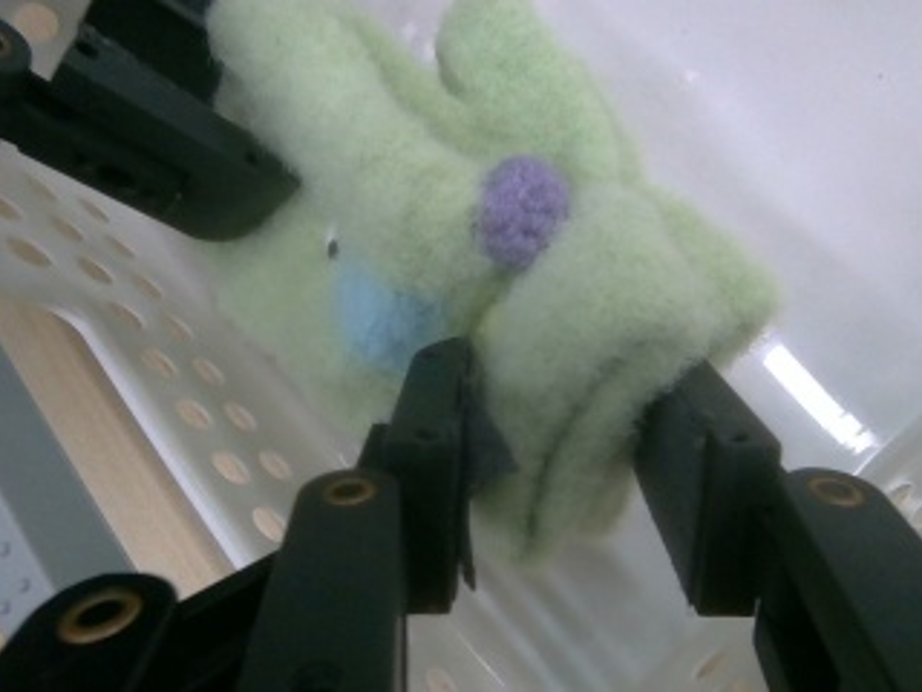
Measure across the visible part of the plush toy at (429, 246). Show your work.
True span ≈ 6.9 cm
Endpoints: (291, 380), (596, 86)
Span in the image = √((596 − 291)² + (380 − 86)²) = 424 px
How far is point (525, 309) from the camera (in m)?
0.08
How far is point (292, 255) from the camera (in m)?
0.10
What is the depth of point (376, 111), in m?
0.09
